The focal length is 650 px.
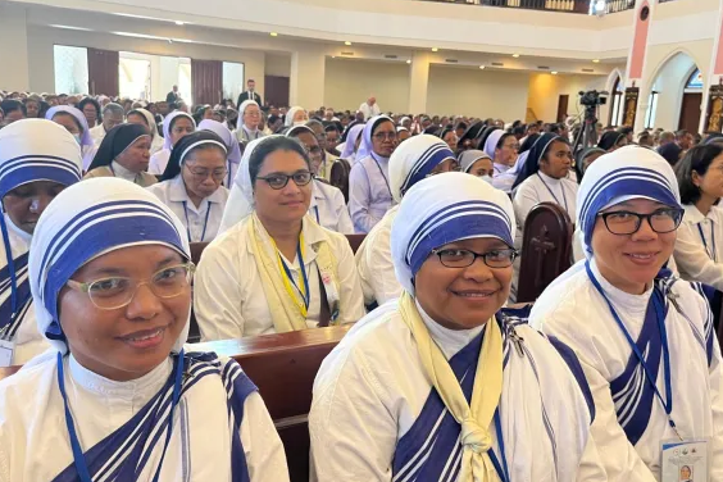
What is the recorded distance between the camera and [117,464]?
132 centimetres

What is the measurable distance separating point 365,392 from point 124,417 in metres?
0.53

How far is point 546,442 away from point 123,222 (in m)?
1.09

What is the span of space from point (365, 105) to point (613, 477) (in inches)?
632

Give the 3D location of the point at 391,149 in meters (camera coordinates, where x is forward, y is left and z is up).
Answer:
(5.68, -0.27, 0.80)

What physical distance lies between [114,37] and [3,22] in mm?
4069

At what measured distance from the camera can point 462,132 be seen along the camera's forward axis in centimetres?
1243

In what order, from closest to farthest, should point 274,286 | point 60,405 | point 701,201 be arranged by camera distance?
point 60,405 < point 274,286 < point 701,201

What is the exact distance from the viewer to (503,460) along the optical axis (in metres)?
1.54

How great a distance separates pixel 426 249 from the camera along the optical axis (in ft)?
5.12

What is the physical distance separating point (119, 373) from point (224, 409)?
0.23 meters

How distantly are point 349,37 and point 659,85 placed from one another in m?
9.39

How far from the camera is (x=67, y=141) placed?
2.65m

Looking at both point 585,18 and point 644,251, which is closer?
point 644,251

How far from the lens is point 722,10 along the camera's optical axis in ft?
51.7

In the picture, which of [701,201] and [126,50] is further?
[126,50]

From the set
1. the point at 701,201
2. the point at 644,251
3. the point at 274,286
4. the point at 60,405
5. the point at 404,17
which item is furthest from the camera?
the point at 404,17

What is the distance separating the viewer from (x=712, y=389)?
201 cm

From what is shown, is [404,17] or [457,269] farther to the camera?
[404,17]

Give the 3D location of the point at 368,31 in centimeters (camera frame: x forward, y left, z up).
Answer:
(1979, -22, 638)

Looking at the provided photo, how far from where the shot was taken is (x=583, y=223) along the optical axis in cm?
209

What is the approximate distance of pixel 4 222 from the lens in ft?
7.69

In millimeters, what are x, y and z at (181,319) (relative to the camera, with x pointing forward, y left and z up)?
(1355, 375, -164)
